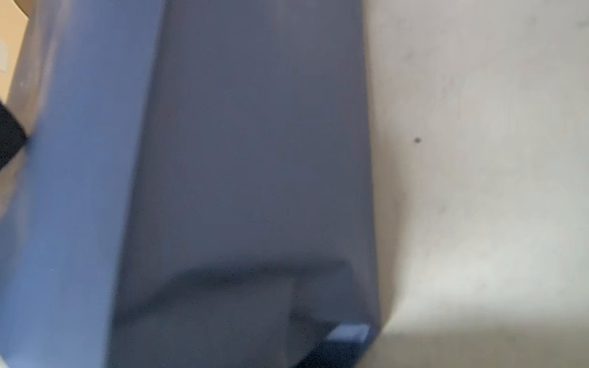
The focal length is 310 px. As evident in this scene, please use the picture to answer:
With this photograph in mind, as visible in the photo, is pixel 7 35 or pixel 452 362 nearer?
pixel 452 362

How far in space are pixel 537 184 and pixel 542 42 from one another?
31 mm

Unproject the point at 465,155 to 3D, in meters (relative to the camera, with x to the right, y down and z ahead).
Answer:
(0.041, -0.006, 0.077)

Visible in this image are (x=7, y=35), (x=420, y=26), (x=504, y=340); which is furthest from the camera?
(x=7, y=35)

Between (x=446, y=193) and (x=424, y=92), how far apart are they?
2.7cm

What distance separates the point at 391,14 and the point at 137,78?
8.1 cm

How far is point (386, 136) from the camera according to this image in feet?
0.30

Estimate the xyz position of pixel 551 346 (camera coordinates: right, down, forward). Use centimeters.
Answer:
(5.0, 3.0, 6.2)

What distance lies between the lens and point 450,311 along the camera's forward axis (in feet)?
0.24

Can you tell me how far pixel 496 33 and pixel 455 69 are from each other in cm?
1.1

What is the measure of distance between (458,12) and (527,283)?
6.6 cm

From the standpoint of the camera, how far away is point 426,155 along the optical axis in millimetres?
83

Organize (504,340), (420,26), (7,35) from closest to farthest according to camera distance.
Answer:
(504,340) → (420,26) → (7,35)

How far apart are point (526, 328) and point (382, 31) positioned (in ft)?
0.27

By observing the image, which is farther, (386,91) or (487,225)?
(386,91)

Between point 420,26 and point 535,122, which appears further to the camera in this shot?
point 420,26

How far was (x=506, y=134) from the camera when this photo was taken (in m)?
0.07

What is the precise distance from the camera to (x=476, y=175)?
0.244ft

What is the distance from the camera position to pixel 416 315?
7.9 cm

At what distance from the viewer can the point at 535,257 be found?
6.5cm

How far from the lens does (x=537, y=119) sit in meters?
0.07

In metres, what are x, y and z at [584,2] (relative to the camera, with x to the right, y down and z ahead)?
(0.061, -0.036, 0.069)

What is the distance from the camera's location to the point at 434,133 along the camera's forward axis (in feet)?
0.27
